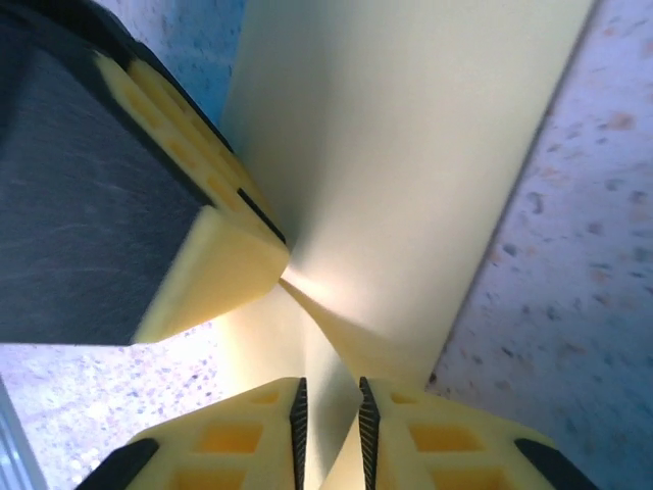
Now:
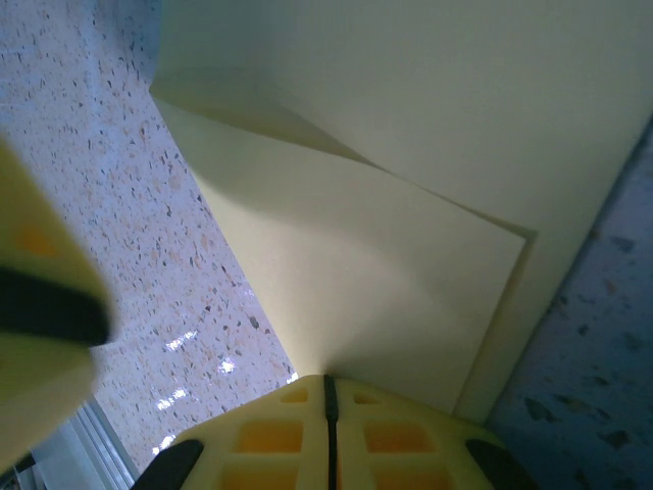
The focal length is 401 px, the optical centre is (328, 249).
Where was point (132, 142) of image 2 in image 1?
hidden
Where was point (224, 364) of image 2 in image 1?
hidden
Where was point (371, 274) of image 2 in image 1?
[334, 362]
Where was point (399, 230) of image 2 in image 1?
[355, 335]
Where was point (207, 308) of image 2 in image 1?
[194, 377]
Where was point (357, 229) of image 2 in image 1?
[327, 331]
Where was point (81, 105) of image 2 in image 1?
hidden
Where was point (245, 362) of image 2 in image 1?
hidden
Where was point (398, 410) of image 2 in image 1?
on the gripper
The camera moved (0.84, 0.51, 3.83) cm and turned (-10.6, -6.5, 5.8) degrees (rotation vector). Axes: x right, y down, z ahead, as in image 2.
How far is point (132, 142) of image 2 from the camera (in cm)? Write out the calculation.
In image 1: hidden, so can't triangulate
Depth by eye ≈ 12.9 cm
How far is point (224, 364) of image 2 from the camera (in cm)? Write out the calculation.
In image 1: hidden, so can't triangulate
Depth by eye ≈ 12.7 cm
